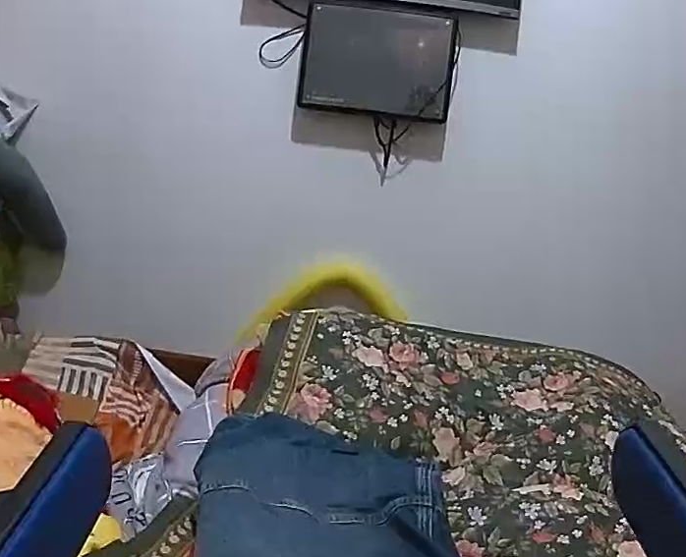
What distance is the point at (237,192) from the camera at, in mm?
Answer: 1683 mm
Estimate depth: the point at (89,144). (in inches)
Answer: 65.4 in
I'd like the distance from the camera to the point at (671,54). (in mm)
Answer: 1521 mm
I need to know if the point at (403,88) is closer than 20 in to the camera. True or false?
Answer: false
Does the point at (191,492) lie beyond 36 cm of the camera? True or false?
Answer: true
